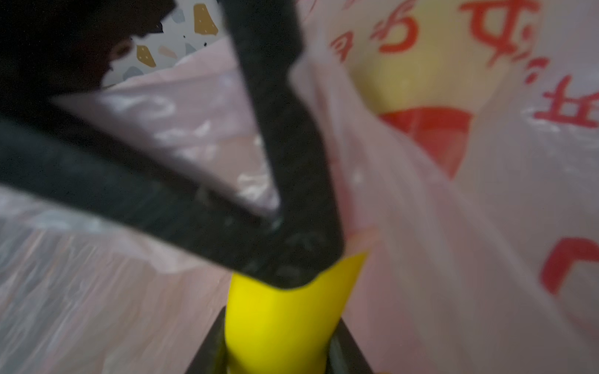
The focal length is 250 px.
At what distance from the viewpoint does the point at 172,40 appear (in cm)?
42.3

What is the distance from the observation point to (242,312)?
65mm

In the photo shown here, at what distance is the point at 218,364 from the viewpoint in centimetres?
6.8

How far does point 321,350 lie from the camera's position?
2.79 inches

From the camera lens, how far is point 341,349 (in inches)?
2.91

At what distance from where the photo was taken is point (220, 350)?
71mm

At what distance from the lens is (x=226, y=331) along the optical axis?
71mm

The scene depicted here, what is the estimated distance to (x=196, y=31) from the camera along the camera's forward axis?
430mm
